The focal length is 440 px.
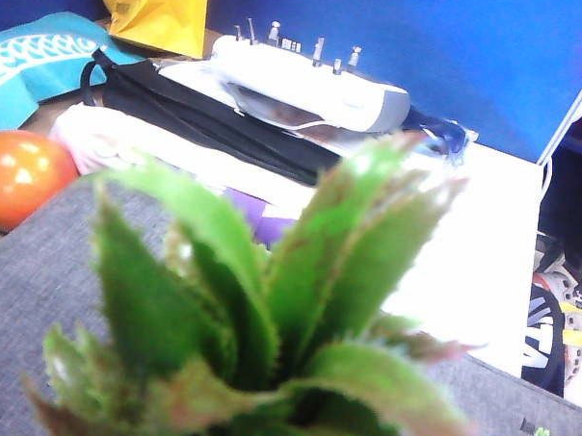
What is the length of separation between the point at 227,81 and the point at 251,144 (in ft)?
0.24

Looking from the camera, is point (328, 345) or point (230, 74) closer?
point (328, 345)

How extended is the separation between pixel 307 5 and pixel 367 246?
0.51 m

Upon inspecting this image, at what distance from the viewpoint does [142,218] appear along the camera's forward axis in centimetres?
29.9

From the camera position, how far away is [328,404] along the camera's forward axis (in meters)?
0.09

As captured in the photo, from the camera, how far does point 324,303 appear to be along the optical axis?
0.09 meters

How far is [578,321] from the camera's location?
0.75 meters

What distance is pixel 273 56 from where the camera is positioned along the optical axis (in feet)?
1.24

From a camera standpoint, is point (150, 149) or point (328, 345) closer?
point (328, 345)

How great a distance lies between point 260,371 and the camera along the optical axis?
9.3 centimetres

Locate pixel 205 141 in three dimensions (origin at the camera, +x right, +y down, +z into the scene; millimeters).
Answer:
(-71, -63, 365)

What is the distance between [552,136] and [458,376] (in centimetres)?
34.5

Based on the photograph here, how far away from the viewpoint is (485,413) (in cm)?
25.6

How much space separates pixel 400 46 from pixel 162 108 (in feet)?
0.94

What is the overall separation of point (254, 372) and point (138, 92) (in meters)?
0.34

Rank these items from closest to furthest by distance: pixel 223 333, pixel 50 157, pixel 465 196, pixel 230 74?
pixel 223 333
pixel 50 157
pixel 230 74
pixel 465 196

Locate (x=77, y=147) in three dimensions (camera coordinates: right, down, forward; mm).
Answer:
(-154, -51, 319)

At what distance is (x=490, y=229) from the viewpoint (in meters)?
0.41

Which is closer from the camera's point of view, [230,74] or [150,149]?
[150,149]

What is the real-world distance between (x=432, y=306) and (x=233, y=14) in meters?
0.44

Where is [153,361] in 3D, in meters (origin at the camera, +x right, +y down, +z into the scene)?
(-0.028, 0.029, 0.089)

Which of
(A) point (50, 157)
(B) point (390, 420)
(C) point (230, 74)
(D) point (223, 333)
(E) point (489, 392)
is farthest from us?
(C) point (230, 74)

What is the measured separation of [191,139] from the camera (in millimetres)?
367
